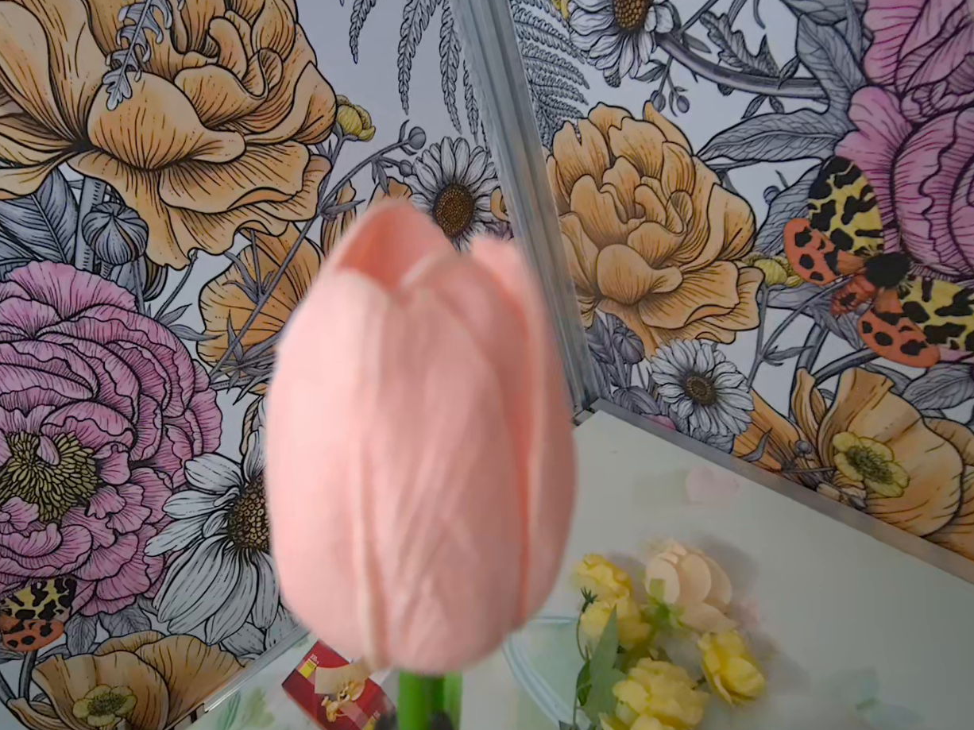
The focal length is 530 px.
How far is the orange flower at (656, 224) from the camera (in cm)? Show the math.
Physical span ≈ 20.6 cm
Opposite edges: (634, 117), (681, 338)
Span in pixels = sqrt((681 - 634)^2 + (338 - 117)^2) = 226 px
Depth = focal length * physical span / span in pixels = 530 * 20.6 / 226 = 48.3 cm
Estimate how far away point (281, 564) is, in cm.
7.1
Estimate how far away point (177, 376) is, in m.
0.53
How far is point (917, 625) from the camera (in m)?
0.39
